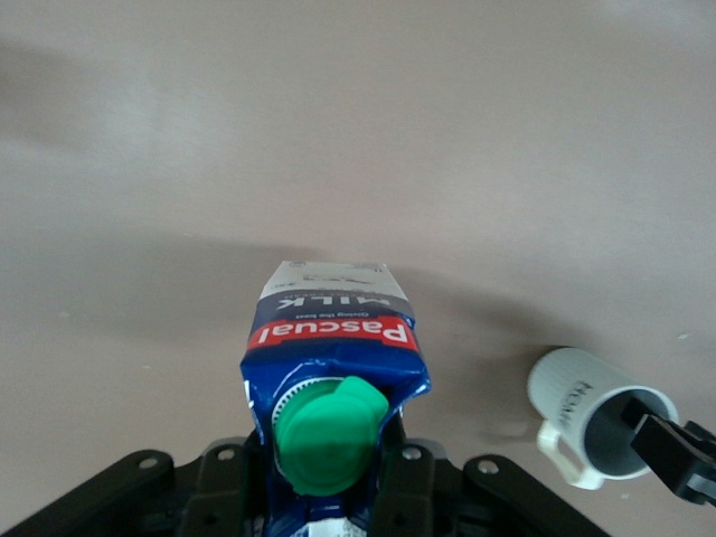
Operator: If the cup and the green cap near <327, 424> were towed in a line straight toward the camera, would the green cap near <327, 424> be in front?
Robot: yes
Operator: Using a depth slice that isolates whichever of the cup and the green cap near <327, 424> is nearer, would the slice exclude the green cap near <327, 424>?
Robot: no
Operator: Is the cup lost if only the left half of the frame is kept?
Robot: yes
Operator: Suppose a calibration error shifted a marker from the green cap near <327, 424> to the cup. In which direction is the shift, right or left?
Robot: right
